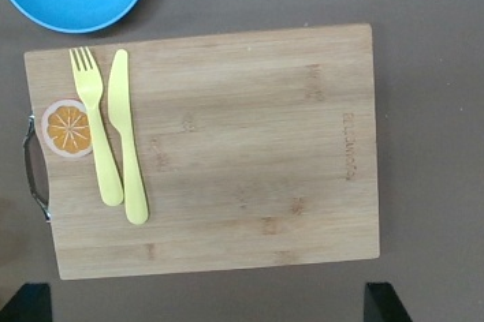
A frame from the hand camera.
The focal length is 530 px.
How wide is the orange near x=66, y=133 where the fingers would close on it?
1.9 in

how far away is the orange near x=66, y=133 from the camera in this shot
20.1 in

